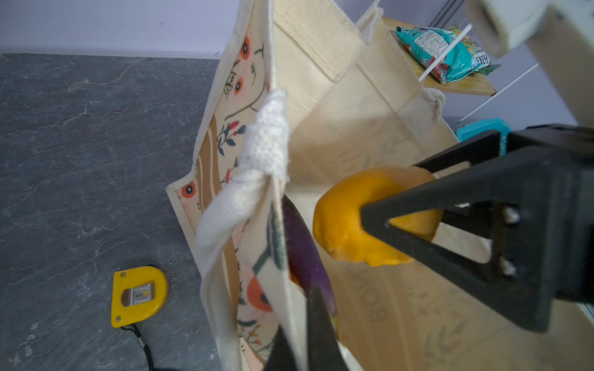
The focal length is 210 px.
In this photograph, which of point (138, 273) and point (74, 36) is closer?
point (138, 273)

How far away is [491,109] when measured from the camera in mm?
632

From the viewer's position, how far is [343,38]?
0.425ft

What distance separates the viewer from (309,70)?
0.141 m

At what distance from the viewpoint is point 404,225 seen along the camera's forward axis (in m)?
0.117

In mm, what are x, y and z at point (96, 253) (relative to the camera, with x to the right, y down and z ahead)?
(-265, 85, 271)

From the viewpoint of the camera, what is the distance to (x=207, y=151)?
0.186 metres

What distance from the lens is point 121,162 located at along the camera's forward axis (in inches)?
12.78

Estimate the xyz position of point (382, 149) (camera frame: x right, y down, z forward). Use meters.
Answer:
(0.089, -0.033, 0.227)

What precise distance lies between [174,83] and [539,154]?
1.670ft

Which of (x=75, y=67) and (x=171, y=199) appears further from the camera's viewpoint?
(x=75, y=67)

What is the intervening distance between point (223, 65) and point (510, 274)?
188mm

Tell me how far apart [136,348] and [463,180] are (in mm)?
357

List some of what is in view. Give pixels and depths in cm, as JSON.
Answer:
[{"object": "handles", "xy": [267, 137], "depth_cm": 7.0}]

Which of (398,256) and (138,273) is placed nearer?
(398,256)

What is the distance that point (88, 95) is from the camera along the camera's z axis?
0.351m

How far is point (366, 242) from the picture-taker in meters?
0.129

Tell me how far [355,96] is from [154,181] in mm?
319
